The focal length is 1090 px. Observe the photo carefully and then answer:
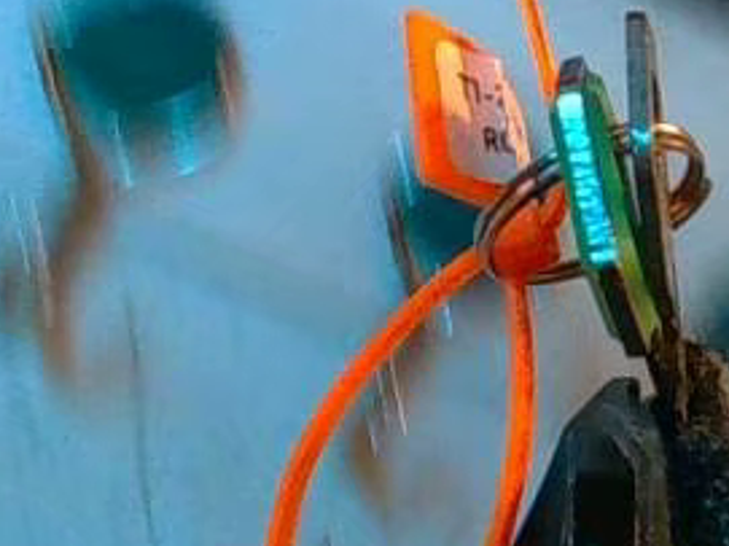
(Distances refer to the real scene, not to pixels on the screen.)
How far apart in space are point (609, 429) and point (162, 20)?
0.317 ft

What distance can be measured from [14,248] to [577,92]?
0.09 metres

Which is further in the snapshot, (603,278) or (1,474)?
(1,474)

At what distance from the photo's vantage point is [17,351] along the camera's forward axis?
0.16m

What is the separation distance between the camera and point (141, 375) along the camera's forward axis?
0.524 feet

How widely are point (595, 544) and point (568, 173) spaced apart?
36mm

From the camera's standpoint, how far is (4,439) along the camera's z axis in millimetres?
161

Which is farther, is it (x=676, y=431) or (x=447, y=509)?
(x=447, y=509)

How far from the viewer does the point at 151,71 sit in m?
0.16

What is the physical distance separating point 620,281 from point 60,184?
9.0cm

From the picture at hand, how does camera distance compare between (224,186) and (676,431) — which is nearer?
(676,431)

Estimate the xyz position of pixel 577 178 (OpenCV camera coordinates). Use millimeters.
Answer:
(19, -9, 98)

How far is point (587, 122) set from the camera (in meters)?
0.10

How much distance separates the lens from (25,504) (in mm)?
161

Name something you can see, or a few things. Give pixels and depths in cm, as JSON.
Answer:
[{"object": "hooks", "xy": [130, 60], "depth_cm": 15.9}, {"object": "keys", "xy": [603, 192], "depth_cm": 9.7}]

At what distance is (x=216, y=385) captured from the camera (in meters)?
0.16

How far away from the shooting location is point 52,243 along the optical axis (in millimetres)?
159

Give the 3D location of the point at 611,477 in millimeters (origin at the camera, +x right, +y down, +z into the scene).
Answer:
(20, 16, 85)
